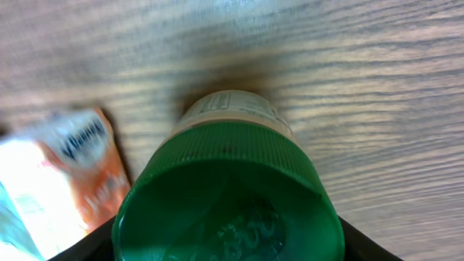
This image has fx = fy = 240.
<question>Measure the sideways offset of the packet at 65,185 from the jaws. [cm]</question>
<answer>7.2 cm left, more or less.</answer>
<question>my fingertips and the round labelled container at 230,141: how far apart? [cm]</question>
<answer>4.4 cm away.</answer>
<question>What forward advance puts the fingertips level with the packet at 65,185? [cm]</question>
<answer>Looks like 1.0 cm.</answer>
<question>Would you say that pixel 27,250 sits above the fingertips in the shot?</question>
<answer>No.</answer>
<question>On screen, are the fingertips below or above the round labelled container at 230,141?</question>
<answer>In the picture, the fingertips are below the round labelled container at 230,141.</answer>
